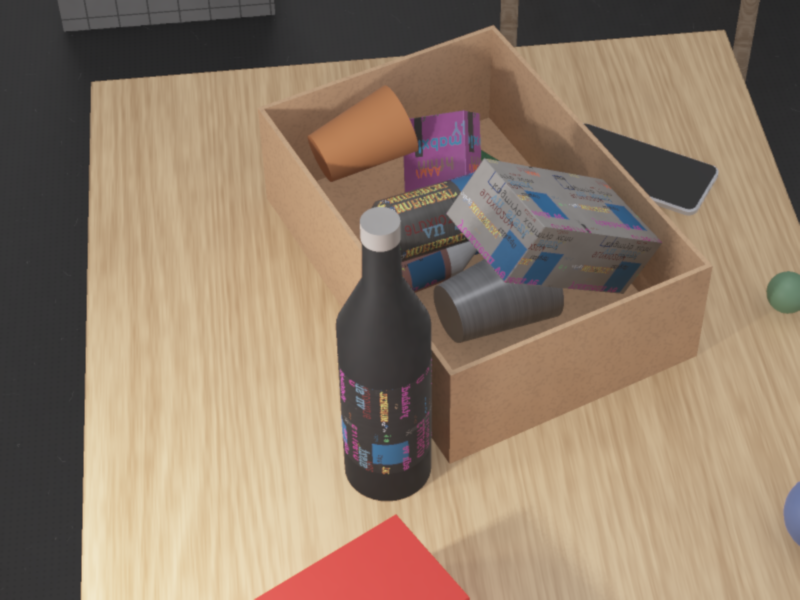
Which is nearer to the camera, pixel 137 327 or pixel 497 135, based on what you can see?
pixel 137 327

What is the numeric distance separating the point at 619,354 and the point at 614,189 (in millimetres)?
173

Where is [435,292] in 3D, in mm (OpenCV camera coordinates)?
(32, -7, 1549)

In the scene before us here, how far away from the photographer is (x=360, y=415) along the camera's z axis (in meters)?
1.374

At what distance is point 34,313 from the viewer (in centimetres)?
250.5

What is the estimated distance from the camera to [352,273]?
153.4cm

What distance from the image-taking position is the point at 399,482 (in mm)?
1434

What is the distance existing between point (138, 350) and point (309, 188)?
0.718ft

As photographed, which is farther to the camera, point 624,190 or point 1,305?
point 1,305

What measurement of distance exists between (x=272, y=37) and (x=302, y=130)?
1312 millimetres

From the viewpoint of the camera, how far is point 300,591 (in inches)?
51.05

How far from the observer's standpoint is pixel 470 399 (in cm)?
142.7

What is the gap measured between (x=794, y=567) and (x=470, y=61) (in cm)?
61.2

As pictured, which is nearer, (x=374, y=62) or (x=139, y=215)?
(x=139, y=215)

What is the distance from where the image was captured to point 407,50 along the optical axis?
2906mm

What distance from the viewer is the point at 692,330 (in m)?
1.524

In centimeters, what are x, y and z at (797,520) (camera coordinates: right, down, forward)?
(32.3, 17.9, 137.6)

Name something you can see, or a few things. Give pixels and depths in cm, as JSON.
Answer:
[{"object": "bottle", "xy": [384, 370], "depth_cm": 132.3}, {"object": "cup", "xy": [364, 136], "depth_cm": 158.0}]
